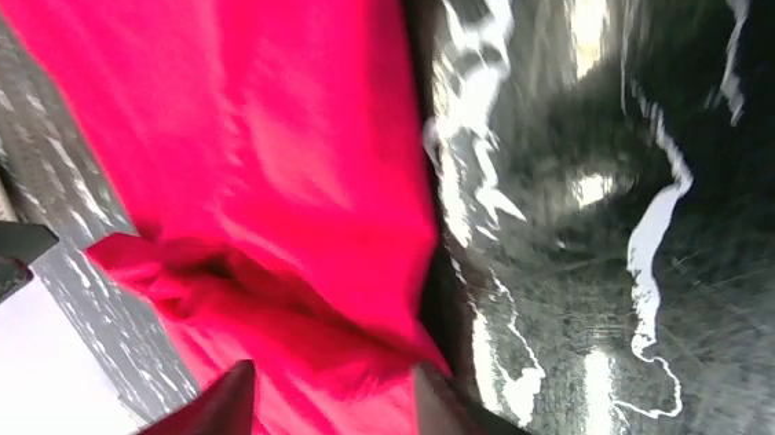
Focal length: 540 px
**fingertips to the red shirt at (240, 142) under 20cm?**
Yes.

